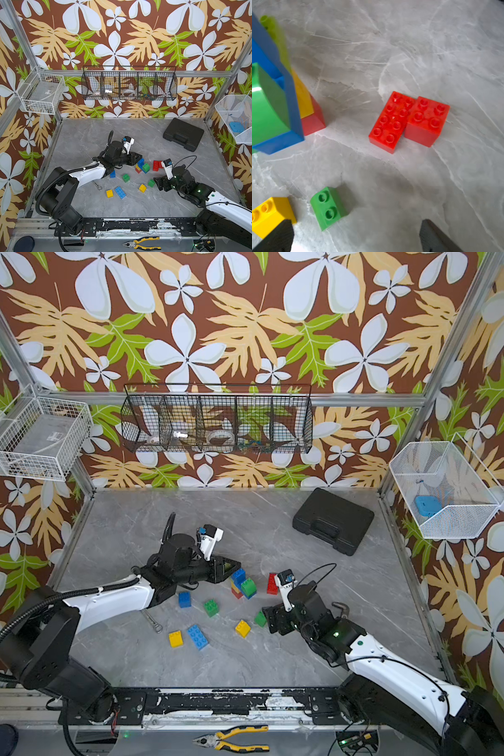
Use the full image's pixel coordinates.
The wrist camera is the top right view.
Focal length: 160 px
**Question:** how far do I still have to push forward to be even with the yellow brick at (268, 215)
Report lengths in m.
**Answer:** 0.048 meters

**Question:** Is the gripper lined up with the yellow brick at (268, 215) to within 0.05 meters? Reply YES or NO.
**Answer:** NO

**Question:** how far left or right do the fingers have to go to be in line with the loose green brick at (328, 207)
Report lengths in m.
**Answer:** left: 0.028 meters

